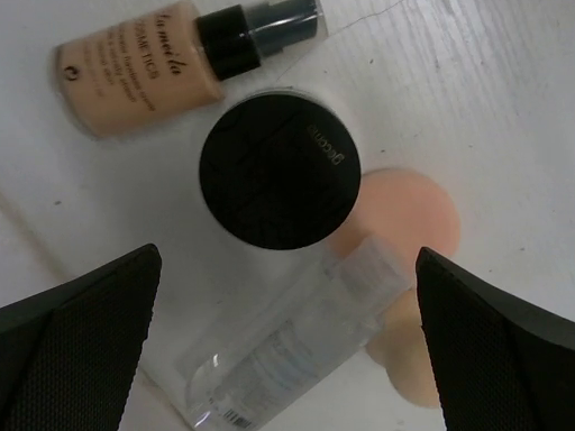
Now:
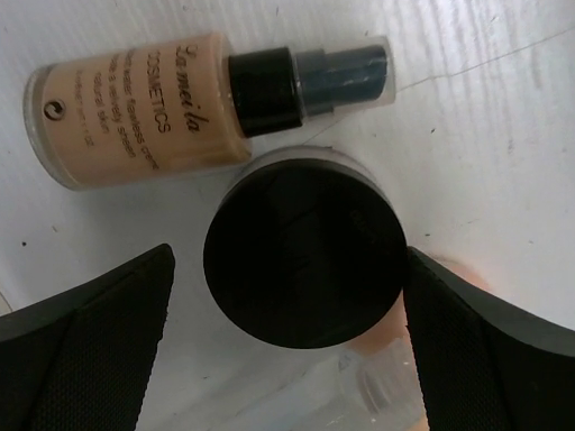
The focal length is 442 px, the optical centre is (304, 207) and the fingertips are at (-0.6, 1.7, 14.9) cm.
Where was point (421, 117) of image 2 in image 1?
[360, 51]
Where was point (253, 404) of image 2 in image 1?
[260, 314]
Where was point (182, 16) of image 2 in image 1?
out of view
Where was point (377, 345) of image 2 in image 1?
[350, 246]
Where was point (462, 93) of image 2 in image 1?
[389, 27]
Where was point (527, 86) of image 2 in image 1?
[441, 14]
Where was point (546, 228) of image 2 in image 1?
[481, 132]
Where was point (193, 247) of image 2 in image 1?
[190, 174]
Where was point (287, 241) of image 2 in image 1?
[262, 156]
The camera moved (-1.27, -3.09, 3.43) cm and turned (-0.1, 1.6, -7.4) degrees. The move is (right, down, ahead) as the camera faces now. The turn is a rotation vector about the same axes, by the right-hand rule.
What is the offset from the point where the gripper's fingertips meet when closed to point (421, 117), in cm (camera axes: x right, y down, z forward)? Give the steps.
In image 1: (360, 51)
Lens distortion: small
With the camera's turn undone = (360, 51) rotated by (0.1, -1.6, 7.4) degrees = (367, 58)
Shift in y = 58 - 117 = -59 px
Pixels from centre = 58 - 207 = -149 px
Depth = (focal length * move down - pixels from centre * move ahead) / shift = (442 * (-3.09) - (-149) * 3.43) / (-59) = (-1365.78 - (-511.07)) / (-59) = -854.71 / (-59) = 14.5 cm
Right of the camera = (x - centre x) * depth / focal length = (421 - 304) * 14.5 / 442 = 3.8 cm
Down from the camera = (y - centre y) * depth / focal length = (117 - 207) * 14.5 / 442 = -3.0 cm
From the fingertips = (right, down, depth) - fingertips = (3.8, -3.0, 14.5) - (-0.6, 1.7, 14.9) = (4.4, -4.7, -0.4) cm
Would closing now pinch that exact spot? no
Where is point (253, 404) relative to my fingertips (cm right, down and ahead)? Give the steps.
In image 1: (260, 314)
Lens distortion: small
With the camera's turn undone = (260, 314) rotated by (0.1, -1.6, 7.4) degrees = (234, 306)
Shift in y = 306 - 404 = -98 px
Pixels from centre = 306 - 207 = 99 px
Depth = (focal length * move down - pixels from centre * move ahead) / shift = (442 * (-3.09) - 99 * 3.43) / (-98) = (-1365.78 - 339.57) / (-98) = -1705.35 / (-98) = 17.4 cm
Right of the camera = (x - centre x) * depth / focal length = (253 - 304) * 17.4 / 442 = -2.0 cm
Down from the camera = (y - centre y) * depth / focal length = (404 - 207) * 17.4 / 442 = 7.8 cm
From the fingertips = (right, down, depth) - fingertips = (-2.0, 7.8, 17.4) - (-0.6, 1.7, 14.9) = (-1.4, 6.1, 2.5) cm
Would closing now pinch that exact spot? no
